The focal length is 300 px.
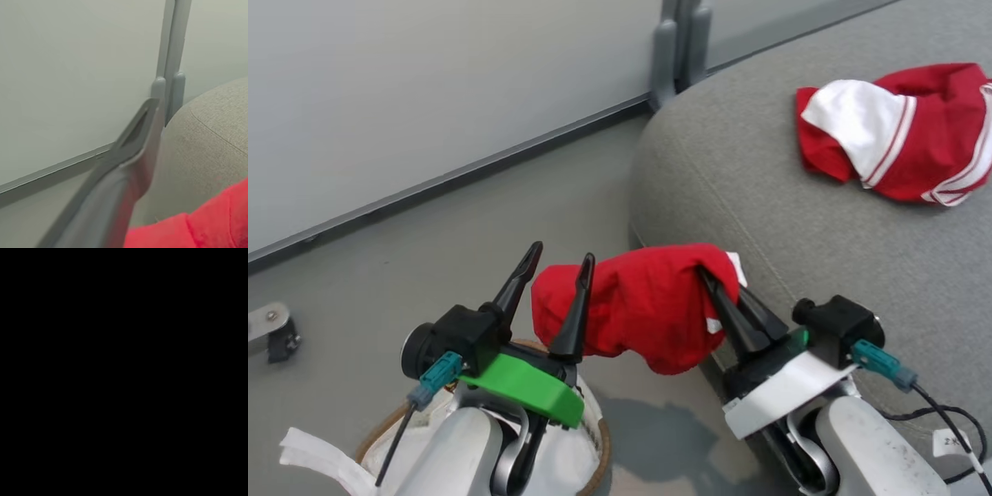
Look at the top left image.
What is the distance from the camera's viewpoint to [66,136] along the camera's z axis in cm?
69.5

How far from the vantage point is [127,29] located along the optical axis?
0.64 meters

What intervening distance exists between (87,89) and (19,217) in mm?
291

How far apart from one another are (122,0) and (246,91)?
0.31 meters

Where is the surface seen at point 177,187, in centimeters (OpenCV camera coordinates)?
(8.5, 10.1, 47.9)

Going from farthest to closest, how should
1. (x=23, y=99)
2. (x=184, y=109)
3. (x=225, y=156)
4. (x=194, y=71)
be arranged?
(x=194, y=71) > (x=23, y=99) > (x=184, y=109) > (x=225, y=156)

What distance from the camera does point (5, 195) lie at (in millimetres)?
747

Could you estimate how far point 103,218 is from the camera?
7.4 centimetres

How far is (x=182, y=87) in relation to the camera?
2.669 ft

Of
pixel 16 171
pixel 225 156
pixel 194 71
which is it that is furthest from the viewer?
pixel 194 71

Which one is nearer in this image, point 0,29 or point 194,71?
point 0,29

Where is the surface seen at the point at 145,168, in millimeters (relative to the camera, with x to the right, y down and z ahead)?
(6, 12, 88)

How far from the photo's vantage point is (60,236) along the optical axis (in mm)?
70

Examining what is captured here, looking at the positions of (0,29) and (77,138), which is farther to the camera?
(77,138)

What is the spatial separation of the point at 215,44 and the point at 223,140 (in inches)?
19.10

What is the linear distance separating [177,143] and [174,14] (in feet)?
1.21

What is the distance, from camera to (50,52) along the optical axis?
0.58 m

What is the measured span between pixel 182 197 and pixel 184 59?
0.42 m

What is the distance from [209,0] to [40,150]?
1.719 feet

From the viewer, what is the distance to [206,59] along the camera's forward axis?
82.6 centimetres

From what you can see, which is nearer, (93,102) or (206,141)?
(206,141)

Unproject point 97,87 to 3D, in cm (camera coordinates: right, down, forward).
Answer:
(-5.2, -7.8, 67.2)

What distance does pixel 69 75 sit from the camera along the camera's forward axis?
0.62m
